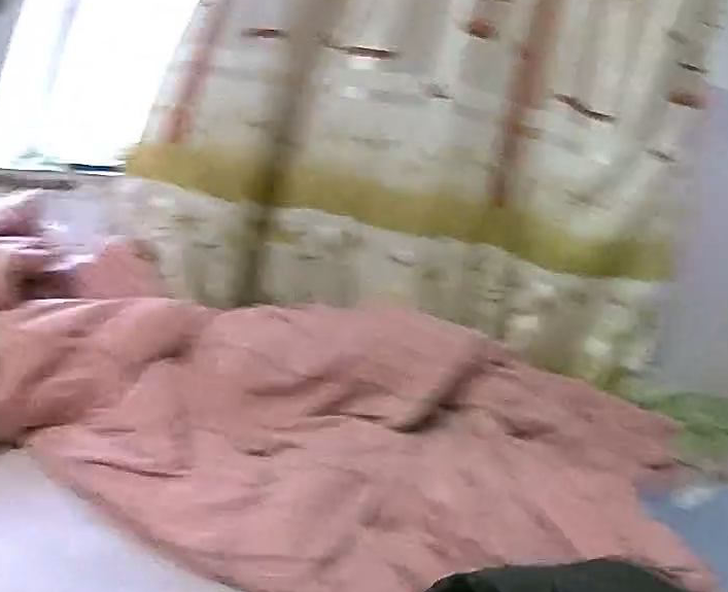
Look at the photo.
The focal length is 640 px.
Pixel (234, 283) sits 1333 mm from the camera.
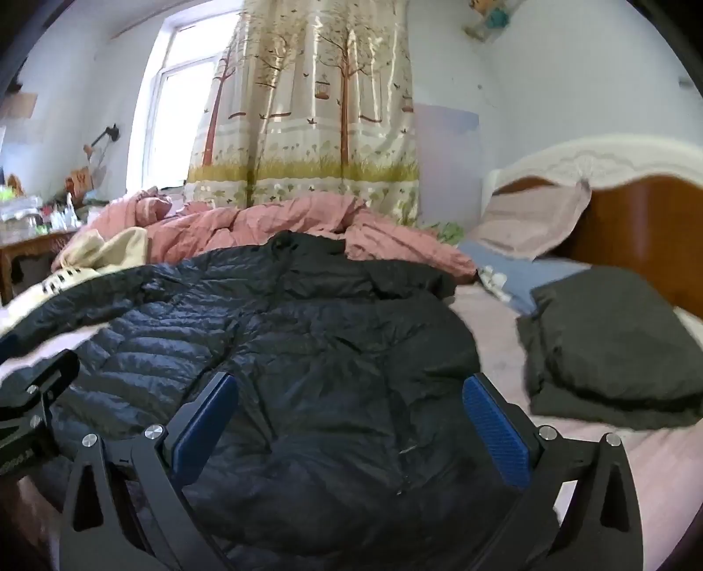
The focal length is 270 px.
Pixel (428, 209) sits 1346 mm from the camera.
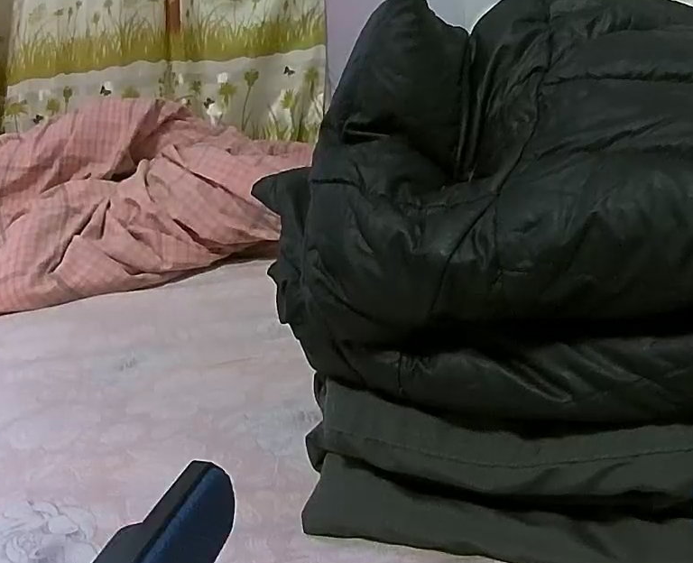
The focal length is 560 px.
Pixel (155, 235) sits 621 mm from the camera.
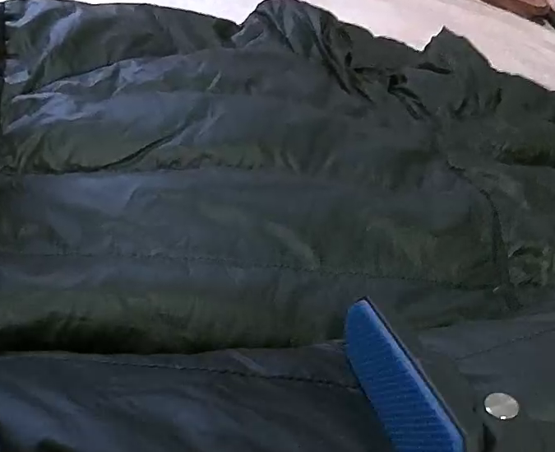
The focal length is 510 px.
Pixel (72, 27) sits 213 mm from the camera.
